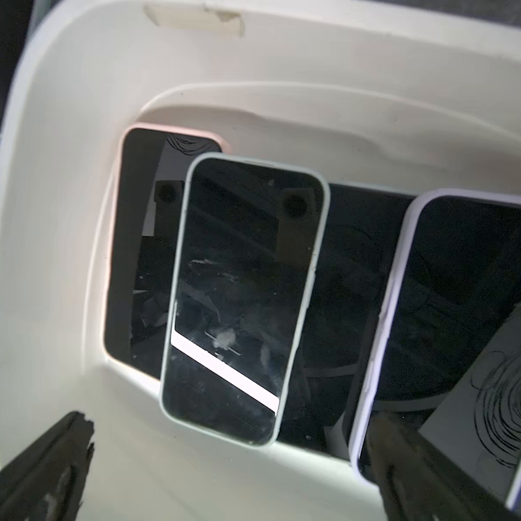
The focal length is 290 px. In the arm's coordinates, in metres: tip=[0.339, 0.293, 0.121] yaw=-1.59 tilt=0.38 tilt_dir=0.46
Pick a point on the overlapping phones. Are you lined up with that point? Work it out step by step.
Overlapping phones: pixel (242, 293)
Going straight down, the gripper lands at: (254, 343)
Offset right in the picture ≈ -0.007 m
Offset up in the picture ≈ 0.026 m
Picture right, in the arm's axes = (cos(yaw), sin(yaw)) = (cos(-1.59), sin(-1.59)) = (-0.019, -1.000)
Picture up, in the arm's axes = (-sin(yaw), cos(yaw)) = (1.000, -0.019)
Move = offset right · picture right + offset up · picture up = -0.007 · (-0.019, -1.000) + 0.026 · (1.000, -0.019) = (0.026, 0.007) m
New position = tip + move = (0.339, 0.293) + (0.026, 0.007) = (0.365, 0.300) m
Distance to move = √(0.026² + 0.007²) = 0.027 m
Lined up (within 0.02 m)? 0.027 ≥ 0.02, so no
